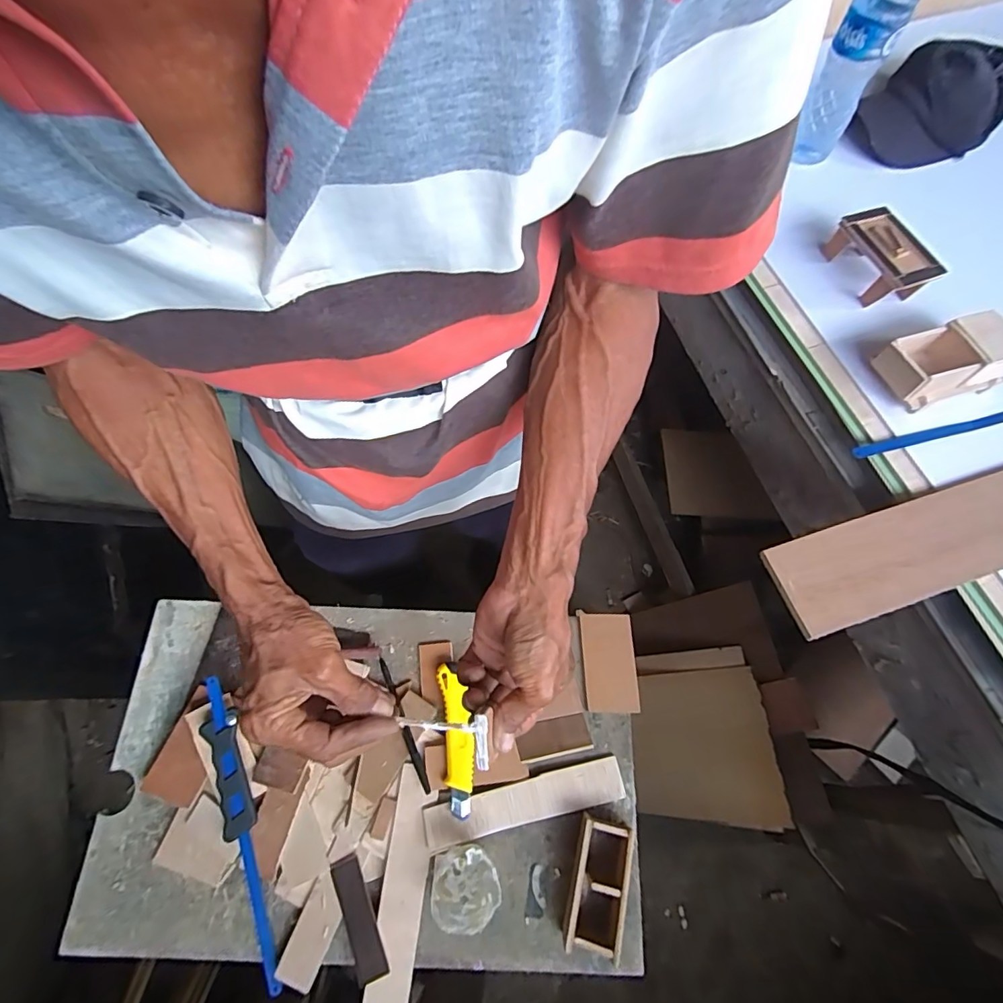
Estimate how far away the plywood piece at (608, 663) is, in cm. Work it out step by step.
Edges: (605, 613), (614, 714)
True span across the view ≈ 12.1 cm
Apparent span = √((614 − 605)² + (714 − 613)²) = 101 px
Focal length ≈ 500 px
Distance from the camera = focal length × true span / apparent span = 500 × 12.1 / 101 = 59.9 cm
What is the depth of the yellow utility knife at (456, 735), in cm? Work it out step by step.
Edges: (453, 664), (464, 819)
True span across the view ≈ 17.0 cm
Apparent span = √((464 − 453)² + (819 − 664)²) = 155 px
Distance from the camera = focal length × true span / apparent span = 500 × 17.0 / 155 = 54.8 cm
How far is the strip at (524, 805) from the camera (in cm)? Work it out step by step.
Edges: (425, 832), (620, 775)
True span across the view ≈ 22.0 cm
Apparent span = √((620 − 425)² + (832 − 775)²) = 203 px
Distance from the camera = focal length × true span / apparent span = 500 × 22.0 / 203 = 54.2 cm
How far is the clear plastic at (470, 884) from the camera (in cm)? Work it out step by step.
Edges: (471, 844), (471, 936)
True span across the view ≈ 9.2 cm
Apparent span = 936 − 844 = 92 px
Distance from the camera = focal length × true span / apparent span = 500 × 9.2 / 92 = 50.0 cm
